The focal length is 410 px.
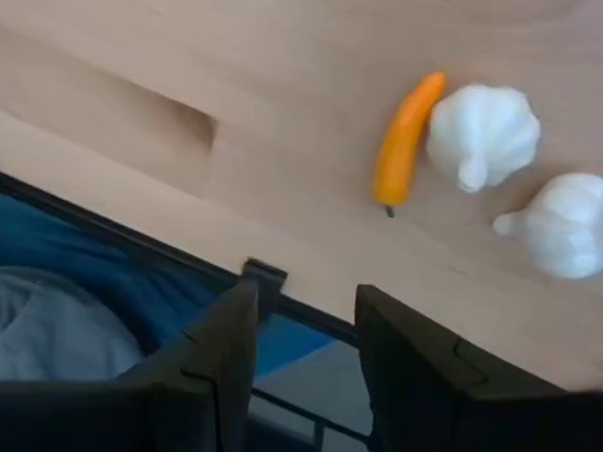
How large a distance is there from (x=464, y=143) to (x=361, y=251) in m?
0.08

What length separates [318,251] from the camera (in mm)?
213

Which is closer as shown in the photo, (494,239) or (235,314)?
(235,314)

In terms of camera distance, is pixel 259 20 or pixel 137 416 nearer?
pixel 137 416

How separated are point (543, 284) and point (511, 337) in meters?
0.04

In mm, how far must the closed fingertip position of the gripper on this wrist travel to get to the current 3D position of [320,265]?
110

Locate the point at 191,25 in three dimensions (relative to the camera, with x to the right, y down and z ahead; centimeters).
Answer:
(-4.3, -7.7, 15.4)

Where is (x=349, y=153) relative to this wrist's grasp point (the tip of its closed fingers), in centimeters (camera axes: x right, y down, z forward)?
(1.8, -5.0, 6.5)

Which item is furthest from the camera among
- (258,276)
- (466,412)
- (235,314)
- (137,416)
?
(258,276)

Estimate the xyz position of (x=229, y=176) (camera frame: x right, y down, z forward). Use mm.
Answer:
(-35, -24, 195)

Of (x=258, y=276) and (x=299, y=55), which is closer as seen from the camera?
(x=299, y=55)

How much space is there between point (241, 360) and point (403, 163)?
0.11 m

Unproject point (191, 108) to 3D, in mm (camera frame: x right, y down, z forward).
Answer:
(-49, -52, 177)

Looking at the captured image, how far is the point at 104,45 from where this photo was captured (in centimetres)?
16.6

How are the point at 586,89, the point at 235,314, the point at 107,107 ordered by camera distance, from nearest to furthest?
the point at 235,314, the point at 586,89, the point at 107,107

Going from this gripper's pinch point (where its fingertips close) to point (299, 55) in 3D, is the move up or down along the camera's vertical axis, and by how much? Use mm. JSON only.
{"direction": "up", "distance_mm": 83}

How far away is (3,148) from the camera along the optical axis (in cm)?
21.6

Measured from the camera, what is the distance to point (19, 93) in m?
0.19

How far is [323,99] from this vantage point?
0.532 ft

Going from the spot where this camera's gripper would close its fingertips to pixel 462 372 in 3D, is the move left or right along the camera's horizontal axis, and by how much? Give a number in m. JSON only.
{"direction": "right", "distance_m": 0.022}

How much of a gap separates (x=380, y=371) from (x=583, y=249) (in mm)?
100

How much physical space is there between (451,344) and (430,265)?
134mm

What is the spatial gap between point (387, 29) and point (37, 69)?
0.516 ft

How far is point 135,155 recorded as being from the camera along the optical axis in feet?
0.66

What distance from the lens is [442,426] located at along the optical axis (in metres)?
0.07

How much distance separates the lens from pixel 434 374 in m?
0.07

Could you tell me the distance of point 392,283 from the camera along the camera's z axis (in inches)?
8.48
